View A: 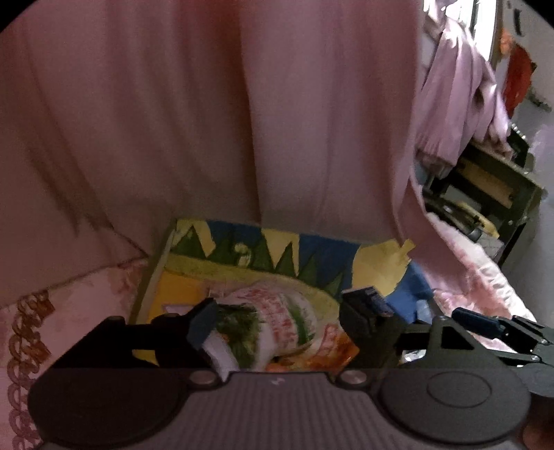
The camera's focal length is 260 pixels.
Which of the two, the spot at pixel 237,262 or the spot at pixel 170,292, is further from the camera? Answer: Comparing how far the spot at pixel 237,262 and the spot at pixel 170,292 are from the camera, the farther is the spot at pixel 237,262.
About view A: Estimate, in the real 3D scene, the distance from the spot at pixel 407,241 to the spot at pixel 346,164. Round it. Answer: The actual distance between the spot at pixel 407,241 and the spot at pixel 346,164 is close to 16 cm.
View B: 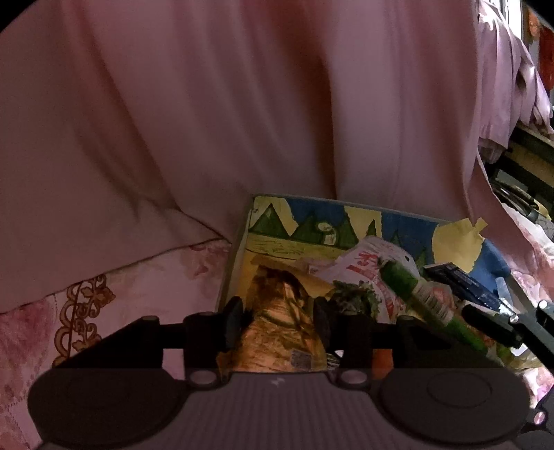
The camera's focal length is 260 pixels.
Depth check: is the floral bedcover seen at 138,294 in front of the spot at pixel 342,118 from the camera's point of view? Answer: yep
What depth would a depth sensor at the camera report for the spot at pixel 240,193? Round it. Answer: The spot at pixel 240,193 appears at a camera distance of 32 cm.
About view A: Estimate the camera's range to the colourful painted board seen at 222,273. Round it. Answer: The colourful painted board seen at 222,273 has a depth from the camera of 30 cm.
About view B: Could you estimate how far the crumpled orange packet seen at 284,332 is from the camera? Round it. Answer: In camera coordinates, the crumpled orange packet seen at 284,332 has a depth of 14 cm.
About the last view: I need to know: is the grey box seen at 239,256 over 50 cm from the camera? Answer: nope
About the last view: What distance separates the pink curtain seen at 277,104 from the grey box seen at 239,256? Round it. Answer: The 3D distance between the pink curtain seen at 277,104 and the grey box seen at 239,256 comes to 20 cm.
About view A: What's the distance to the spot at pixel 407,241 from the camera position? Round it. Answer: The spot at pixel 407,241 sits 38 cm from the camera.
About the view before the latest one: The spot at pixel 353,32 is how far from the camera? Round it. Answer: The camera sees the spot at pixel 353,32 at a depth of 27 cm.
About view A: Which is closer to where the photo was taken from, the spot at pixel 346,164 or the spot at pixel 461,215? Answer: Comparing the spot at pixel 346,164 with the spot at pixel 461,215, the nearer to the camera is the spot at pixel 346,164.
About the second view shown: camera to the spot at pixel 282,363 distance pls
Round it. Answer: The spot at pixel 282,363 has a depth from the camera of 13 cm.
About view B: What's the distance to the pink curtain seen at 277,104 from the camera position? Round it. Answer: The distance between the lens and the pink curtain seen at 277,104 is 30 cm.
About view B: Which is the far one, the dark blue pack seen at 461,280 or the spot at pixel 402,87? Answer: For the dark blue pack seen at 461,280 versus the spot at pixel 402,87, the deeper object is the spot at pixel 402,87.
